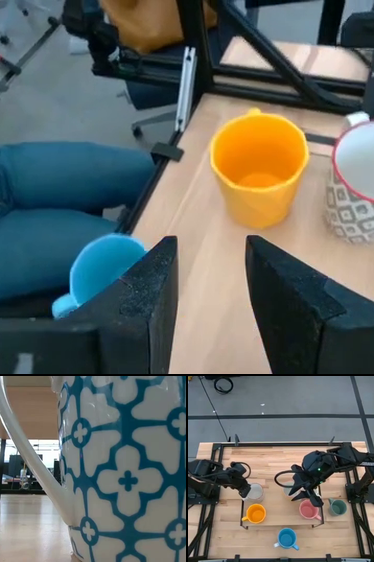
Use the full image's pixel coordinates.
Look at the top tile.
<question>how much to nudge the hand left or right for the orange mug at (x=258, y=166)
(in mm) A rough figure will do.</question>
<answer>right by 74</answer>
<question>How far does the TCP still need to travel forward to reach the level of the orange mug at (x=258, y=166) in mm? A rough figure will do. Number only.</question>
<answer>260</answer>
